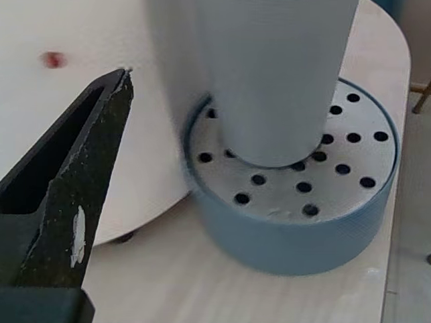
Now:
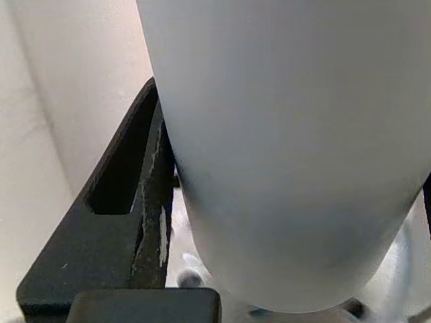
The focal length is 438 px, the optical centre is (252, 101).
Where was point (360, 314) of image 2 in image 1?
[368, 183]
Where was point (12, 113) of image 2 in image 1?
[144, 78]
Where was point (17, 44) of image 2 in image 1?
[147, 35]
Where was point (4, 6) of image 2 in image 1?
[141, 14]
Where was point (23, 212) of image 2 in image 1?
[148, 144]
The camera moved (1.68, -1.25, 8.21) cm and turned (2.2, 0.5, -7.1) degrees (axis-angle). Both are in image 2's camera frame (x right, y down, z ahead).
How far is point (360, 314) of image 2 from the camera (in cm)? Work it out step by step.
In image 1: (368, 183)
Lens distortion: small
With the camera's turn undone = (368, 183) rotated by (-2.2, -0.5, 7.1) degrees = (353, 214)
Parallax in y = 214 - 314 = -100 px
Pixels from centre = 214 - 101 = 113 px
Depth = (focal length * move down - pixels from centre * move ahead) / parallax = (438 * (-1.25) - 113 * 8.21) / (-100) = (-547.5 - 927.73) / (-100) = -1475.23 / (-100) = 14.8 cm
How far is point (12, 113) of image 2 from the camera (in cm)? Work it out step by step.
In image 1: (144, 78)
Lens distortion: small
With the camera's turn undone = (144, 78) rotated by (-2.2, -0.5, 7.1) degrees = (143, 81)
Parallax in x = 143 - 12 = 131 px
Pixels from centre = 143 - 252 = -109 px
Depth = (focal length * move right - pixels from centre * move ahead) / parallax = (438 * 1.68 - (-109) * 8.21) / 131 = (735.84 - (-894.89)) / 131 = 1630.73 / 131 = 12.4 cm
